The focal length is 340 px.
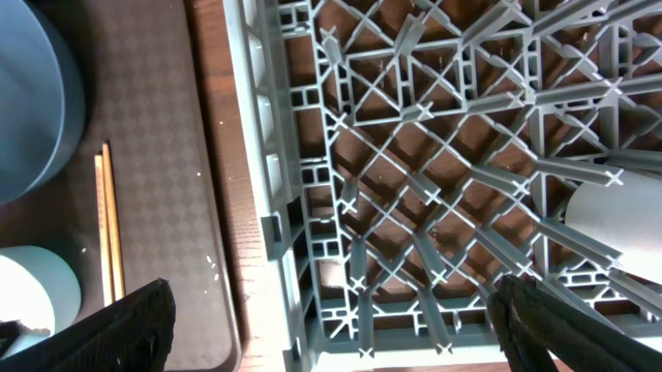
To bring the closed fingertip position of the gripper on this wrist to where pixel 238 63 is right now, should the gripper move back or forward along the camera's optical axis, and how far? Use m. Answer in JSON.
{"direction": "forward", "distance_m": 0.107}

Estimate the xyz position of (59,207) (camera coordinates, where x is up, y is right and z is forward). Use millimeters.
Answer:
(-23, -271, 336)

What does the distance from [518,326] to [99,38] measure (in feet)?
1.243

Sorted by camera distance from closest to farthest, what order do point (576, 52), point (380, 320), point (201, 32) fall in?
point (576, 52) < point (201, 32) < point (380, 320)

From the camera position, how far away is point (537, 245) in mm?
291

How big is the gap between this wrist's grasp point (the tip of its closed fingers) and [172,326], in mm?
45

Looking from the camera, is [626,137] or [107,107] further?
[107,107]

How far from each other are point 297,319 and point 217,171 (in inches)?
6.14

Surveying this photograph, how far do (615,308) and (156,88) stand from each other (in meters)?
0.461

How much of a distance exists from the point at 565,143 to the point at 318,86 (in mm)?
206

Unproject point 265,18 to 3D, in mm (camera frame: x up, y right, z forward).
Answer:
(120, -45, 240)

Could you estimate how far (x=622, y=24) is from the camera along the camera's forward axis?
253 mm

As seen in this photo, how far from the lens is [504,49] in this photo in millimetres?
269

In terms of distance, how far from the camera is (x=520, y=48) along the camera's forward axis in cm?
26.2

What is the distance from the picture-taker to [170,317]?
0.309 feet

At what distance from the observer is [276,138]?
239mm

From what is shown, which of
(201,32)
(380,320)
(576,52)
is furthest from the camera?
(380,320)

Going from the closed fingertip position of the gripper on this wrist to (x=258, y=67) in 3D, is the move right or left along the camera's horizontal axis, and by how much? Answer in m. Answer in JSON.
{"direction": "left", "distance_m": 0.045}

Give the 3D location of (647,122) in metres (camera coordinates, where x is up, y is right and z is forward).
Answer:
(0.048, 0.248, 0.259)

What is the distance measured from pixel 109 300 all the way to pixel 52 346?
0.349m

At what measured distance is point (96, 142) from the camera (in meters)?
0.321

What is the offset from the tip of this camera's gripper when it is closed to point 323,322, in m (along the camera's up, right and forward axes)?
(-0.096, -0.004, 0.221)

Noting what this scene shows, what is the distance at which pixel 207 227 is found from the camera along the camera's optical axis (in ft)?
1.066

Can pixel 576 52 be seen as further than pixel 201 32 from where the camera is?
No

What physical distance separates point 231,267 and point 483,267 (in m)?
0.241

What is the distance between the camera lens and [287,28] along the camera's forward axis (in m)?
0.276
